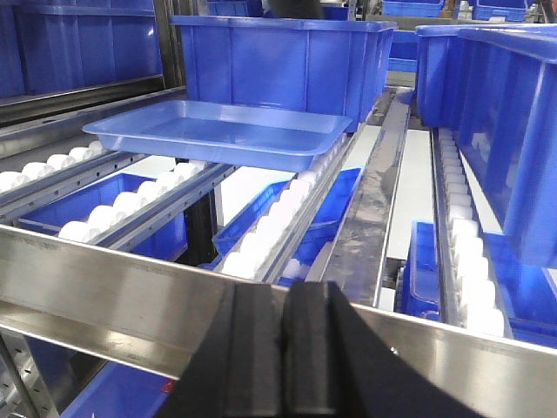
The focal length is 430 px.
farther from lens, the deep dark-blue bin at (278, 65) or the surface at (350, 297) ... the deep dark-blue bin at (278, 65)
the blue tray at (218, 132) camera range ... 68.0 cm
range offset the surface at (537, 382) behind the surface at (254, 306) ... 13.0 cm
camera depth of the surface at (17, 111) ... 67.7 cm
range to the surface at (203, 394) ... 7.1 cm
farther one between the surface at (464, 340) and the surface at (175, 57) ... the surface at (175, 57)
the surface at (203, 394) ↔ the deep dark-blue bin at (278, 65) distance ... 72.4 cm
